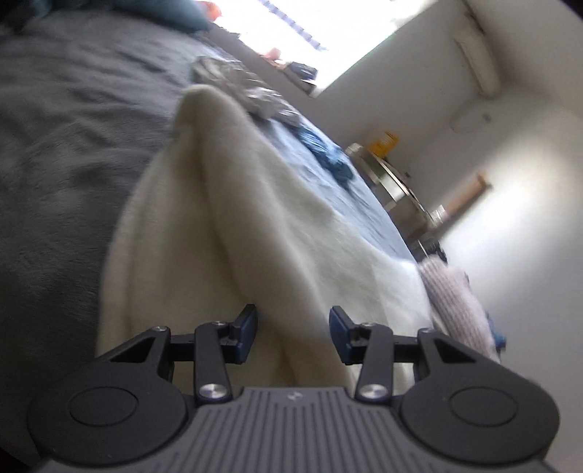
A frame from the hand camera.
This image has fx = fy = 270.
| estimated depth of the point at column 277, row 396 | 0.062 m |
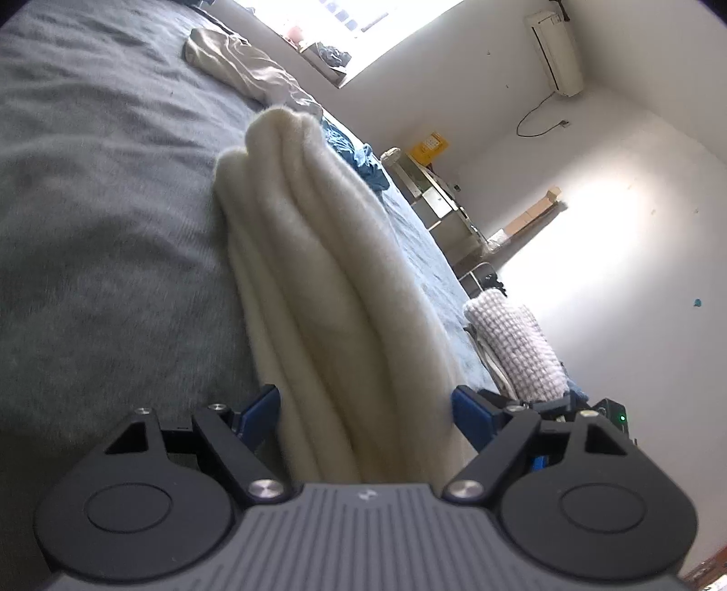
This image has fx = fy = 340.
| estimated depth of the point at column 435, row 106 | 2.061 m |
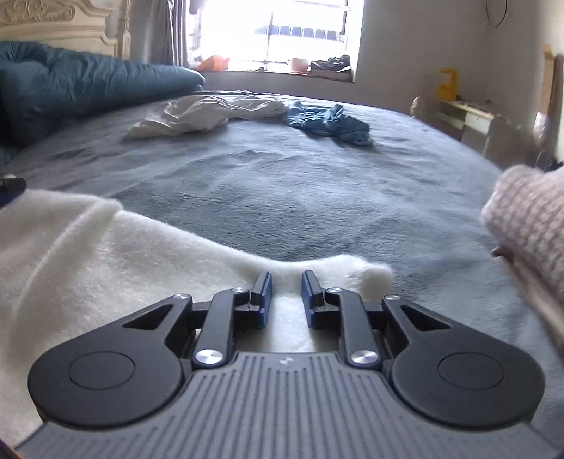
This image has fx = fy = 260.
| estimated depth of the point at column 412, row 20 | 1.467 m |
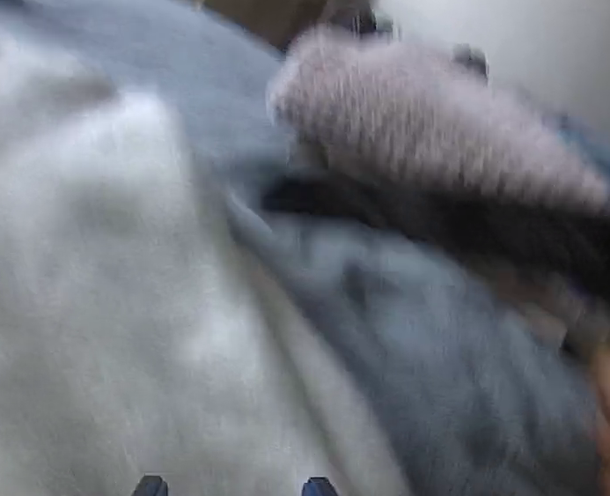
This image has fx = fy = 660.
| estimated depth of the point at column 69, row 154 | 0.309 m |
